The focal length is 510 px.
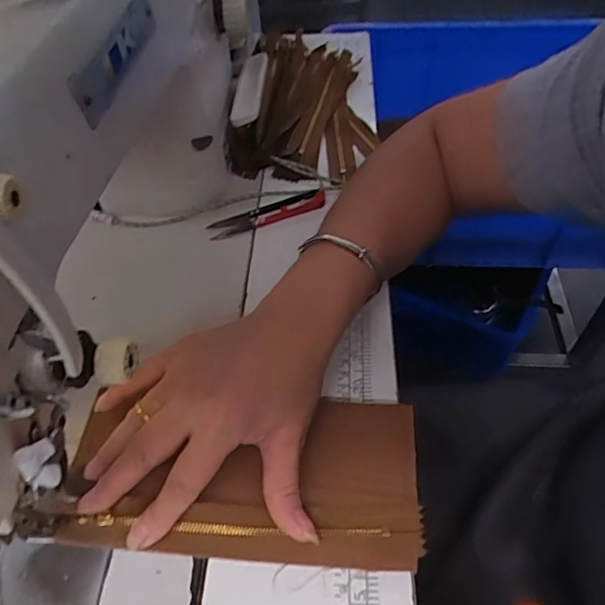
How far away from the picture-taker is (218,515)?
292 mm

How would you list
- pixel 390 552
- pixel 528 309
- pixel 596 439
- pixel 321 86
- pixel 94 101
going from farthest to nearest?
1. pixel 528 309
2. pixel 321 86
3. pixel 596 439
4. pixel 390 552
5. pixel 94 101

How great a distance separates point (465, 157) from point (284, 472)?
251 millimetres

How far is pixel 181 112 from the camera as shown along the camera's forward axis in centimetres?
36.1

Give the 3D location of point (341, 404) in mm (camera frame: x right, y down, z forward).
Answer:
(25, 66, 336)

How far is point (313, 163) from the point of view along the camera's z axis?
1.634ft

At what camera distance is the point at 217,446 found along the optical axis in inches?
10.72

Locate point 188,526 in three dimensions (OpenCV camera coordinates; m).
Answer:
(-0.064, 0.126, 0.290)

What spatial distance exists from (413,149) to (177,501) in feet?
0.931

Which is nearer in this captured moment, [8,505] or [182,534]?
[8,505]

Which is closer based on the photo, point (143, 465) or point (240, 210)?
point (143, 465)

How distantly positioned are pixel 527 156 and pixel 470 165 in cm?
4.8

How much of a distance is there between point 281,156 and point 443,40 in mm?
484

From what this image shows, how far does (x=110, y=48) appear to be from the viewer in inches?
9.98

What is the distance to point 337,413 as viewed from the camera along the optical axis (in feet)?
1.087

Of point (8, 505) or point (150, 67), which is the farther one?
point (150, 67)

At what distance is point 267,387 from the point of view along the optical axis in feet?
0.924

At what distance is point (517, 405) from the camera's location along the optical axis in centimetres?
51.0

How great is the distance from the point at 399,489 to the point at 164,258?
263 mm

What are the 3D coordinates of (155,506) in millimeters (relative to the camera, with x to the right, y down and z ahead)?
(-82, 113, 285)

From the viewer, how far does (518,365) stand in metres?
1.026

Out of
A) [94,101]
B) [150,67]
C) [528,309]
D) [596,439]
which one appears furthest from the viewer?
[528,309]

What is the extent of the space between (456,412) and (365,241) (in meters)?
0.267
